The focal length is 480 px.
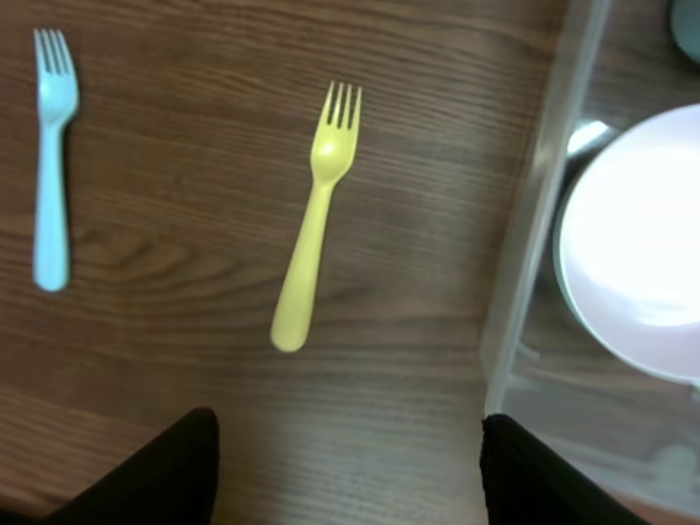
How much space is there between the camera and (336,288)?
0.952ft

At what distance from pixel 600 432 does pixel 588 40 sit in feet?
0.747

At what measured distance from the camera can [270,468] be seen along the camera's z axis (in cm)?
30.4

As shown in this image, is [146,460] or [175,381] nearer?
[146,460]

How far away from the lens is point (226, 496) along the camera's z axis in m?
0.309

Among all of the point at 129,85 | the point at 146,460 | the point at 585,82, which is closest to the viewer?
the point at 146,460

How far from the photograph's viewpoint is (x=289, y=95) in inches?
11.19

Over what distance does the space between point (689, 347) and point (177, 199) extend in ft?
0.965

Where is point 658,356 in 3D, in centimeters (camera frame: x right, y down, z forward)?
(14.7, 4.5, 22.2)

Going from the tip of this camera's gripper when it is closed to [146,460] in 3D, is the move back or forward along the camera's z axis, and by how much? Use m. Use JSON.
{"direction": "back", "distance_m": 0.025}

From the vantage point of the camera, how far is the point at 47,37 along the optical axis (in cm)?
29.7

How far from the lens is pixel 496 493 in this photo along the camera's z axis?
0.086 m

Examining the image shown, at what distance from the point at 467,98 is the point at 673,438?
0.234 m

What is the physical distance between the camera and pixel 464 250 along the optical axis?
280 millimetres

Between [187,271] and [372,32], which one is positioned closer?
[372,32]

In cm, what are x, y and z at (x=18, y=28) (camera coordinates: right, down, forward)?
(-21.1, -14.9, 30.0)

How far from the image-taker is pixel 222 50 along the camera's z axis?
0.940 feet

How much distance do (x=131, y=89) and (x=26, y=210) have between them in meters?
0.106

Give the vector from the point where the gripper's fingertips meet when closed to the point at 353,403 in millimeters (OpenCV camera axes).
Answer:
(2, 54, 200)

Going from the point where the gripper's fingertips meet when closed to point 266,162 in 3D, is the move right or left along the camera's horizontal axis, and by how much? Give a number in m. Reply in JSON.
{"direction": "left", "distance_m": 0.051}

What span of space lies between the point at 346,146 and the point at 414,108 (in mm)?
46

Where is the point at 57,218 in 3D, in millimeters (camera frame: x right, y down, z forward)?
(-186, -28, 301)

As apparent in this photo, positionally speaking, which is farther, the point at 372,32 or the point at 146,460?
the point at 372,32

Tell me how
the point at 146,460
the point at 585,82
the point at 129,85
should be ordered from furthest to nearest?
the point at 129,85
the point at 585,82
the point at 146,460

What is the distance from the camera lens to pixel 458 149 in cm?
27.6

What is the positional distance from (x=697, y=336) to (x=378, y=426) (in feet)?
0.591

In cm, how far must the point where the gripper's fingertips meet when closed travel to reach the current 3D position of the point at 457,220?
20.3
